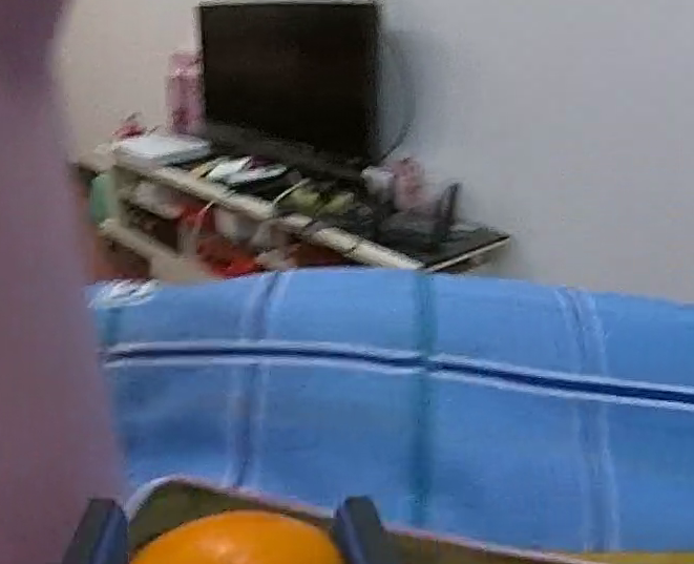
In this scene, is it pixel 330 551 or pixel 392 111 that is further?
pixel 392 111

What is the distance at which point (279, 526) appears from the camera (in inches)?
3.82

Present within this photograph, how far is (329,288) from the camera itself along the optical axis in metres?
0.314

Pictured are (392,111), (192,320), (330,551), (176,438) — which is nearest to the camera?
(330,551)

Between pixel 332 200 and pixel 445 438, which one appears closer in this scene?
pixel 445 438

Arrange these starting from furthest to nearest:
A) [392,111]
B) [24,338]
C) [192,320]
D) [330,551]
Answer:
1. [392,111]
2. [192,320]
3. [24,338]
4. [330,551]

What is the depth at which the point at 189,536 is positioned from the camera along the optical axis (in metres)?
0.093

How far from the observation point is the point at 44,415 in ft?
0.580

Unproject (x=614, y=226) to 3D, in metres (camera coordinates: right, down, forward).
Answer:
(0.624, -0.139, 1.398)

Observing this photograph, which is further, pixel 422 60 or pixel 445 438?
pixel 422 60

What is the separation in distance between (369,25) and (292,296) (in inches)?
56.46

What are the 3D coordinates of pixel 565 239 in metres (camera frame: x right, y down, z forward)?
(0.532, -0.109, 1.497)

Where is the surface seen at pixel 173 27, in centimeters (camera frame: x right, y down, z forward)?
(-66.0, -104.8, 240.2)

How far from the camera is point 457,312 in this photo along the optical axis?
30.1 cm

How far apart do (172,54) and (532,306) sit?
248.8 cm

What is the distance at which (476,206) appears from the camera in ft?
5.440

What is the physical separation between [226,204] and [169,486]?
1.619 meters

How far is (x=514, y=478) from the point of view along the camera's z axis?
25.2 cm

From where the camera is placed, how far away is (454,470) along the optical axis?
25.5 centimetres

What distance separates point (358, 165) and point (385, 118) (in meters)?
0.185

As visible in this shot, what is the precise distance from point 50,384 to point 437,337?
172 mm

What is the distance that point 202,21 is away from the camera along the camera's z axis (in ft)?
6.576
